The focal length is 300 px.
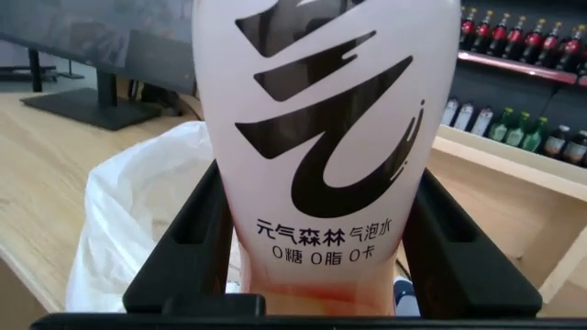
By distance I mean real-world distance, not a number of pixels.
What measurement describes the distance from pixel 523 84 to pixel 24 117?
2197 millimetres

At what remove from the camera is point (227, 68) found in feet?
0.203

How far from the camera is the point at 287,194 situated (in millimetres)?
72

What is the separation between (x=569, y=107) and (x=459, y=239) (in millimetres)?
2140

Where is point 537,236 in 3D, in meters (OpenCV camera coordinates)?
(0.413, 0.119, 0.501)

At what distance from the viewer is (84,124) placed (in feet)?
2.114

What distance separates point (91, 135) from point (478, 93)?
6.602 ft

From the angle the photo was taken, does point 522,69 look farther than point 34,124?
Yes

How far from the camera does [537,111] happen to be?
1702 millimetres

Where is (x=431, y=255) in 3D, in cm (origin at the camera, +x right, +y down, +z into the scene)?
(3.8, 2.4, 8.1)

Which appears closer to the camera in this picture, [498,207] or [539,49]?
[498,207]

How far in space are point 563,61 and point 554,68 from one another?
4.4 centimetres

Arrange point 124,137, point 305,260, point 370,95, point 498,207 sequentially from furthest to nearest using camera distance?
point 124,137 → point 498,207 → point 305,260 → point 370,95

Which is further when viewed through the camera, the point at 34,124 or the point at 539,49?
the point at 539,49

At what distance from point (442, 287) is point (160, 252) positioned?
71mm

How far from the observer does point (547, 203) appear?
0.486 m

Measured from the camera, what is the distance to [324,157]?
0.218 feet

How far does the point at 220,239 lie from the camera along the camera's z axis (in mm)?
85

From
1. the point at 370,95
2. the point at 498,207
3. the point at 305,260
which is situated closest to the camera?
the point at 370,95

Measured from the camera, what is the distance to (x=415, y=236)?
3.67 inches

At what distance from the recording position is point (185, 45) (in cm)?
63.6

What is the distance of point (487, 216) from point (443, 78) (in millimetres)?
586

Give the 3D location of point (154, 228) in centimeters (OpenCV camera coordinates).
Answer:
(-18.3, 8.4, 39.6)
